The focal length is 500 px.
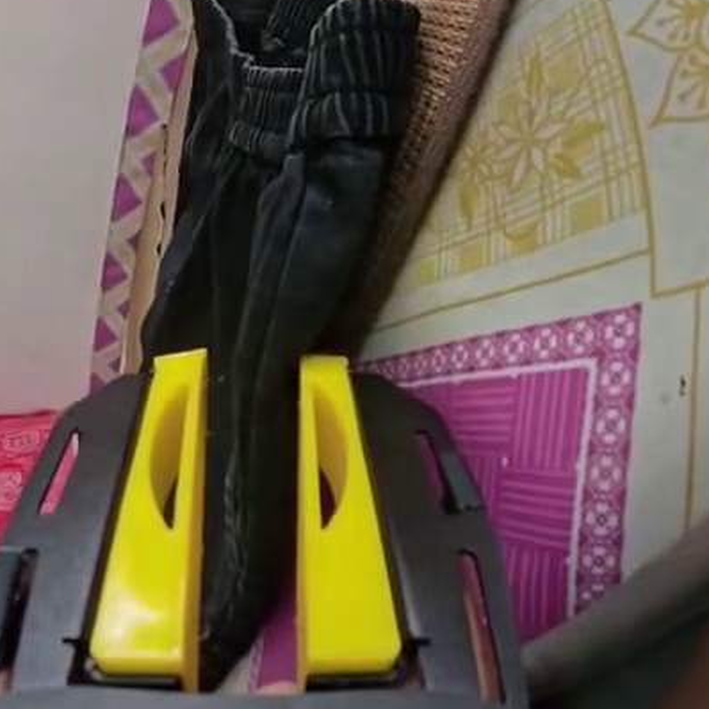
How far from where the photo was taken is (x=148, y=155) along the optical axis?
2130mm

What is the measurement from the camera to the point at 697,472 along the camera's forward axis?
132 millimetres

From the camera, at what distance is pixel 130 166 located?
2138 mm

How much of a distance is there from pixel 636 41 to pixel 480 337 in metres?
0.133

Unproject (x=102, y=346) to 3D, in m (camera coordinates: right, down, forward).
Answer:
(-1.539, -0.054, 2.834)

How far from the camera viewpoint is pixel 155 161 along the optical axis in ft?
7.013

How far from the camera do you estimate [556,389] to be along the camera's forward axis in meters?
0.181

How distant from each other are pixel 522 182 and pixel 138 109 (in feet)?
7.459

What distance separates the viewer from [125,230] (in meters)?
2.364

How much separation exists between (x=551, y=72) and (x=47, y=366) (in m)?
3.316

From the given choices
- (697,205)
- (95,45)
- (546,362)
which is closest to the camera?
(697,205)

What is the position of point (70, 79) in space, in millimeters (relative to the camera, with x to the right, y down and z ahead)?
(-1186, -1221, 1769)

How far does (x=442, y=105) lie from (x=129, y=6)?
214.3 cm

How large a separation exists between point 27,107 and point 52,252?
0.798 meters

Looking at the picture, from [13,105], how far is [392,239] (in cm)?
235.7

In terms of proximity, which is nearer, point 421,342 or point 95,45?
point 421,342

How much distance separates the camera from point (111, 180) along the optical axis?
7.098ft

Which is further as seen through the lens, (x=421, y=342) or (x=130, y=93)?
(x=130, y=93)

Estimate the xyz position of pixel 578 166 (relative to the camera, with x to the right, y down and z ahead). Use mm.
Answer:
(86, -69, 177)

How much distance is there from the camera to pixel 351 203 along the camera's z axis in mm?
254

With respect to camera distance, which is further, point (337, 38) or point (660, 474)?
point (337, 38)

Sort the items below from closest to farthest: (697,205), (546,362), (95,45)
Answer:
1. (697,205)
2. (546,362)
3. (95,45)

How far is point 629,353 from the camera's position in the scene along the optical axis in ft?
0.511
